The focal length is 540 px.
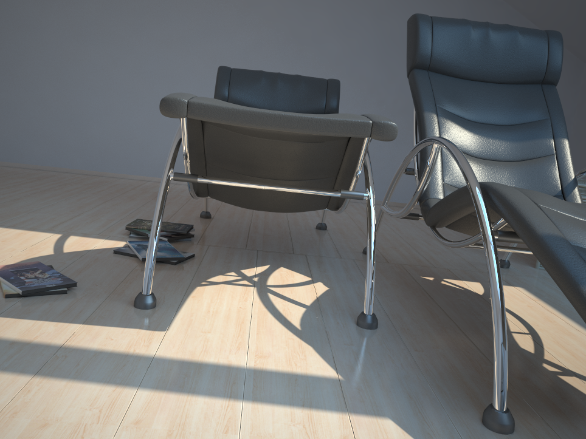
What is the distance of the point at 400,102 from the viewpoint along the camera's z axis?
4.96m

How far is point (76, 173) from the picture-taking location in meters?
4.93

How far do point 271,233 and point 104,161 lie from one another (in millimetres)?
2413

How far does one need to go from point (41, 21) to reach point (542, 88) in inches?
163

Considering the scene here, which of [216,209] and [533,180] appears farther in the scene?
[216,209]

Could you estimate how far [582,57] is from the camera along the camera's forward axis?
4.89 m

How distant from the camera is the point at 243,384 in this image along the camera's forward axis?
136 centimetres

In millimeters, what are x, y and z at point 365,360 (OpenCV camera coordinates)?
(211, 414, 1577)

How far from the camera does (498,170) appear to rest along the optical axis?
2338 mm

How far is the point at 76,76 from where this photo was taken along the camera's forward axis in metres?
4.80

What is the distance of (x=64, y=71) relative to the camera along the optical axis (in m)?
4.79

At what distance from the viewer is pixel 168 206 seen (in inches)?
148

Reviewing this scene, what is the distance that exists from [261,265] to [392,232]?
1.49 meters

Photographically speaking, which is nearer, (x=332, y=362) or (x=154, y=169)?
(x=332, y=362)

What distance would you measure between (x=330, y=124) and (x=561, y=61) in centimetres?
173

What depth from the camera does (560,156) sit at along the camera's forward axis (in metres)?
2.35

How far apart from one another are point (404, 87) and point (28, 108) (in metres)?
3.40

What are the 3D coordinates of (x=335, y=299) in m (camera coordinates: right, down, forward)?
(0.17, 0.31, 2.12)

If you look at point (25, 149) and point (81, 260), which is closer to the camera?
point (81, 260)

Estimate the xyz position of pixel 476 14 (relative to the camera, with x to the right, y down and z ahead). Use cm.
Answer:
(165, -185, 484)

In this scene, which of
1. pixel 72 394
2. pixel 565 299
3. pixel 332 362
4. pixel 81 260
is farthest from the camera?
pixel 565 299

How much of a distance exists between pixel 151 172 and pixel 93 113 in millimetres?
730

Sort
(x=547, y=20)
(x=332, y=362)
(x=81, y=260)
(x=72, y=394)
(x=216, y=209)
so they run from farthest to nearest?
(x=547, y=20)
(x=216, y=209)
(x=81, y=260)
(x=332, y=362)
(x=72, y=394)
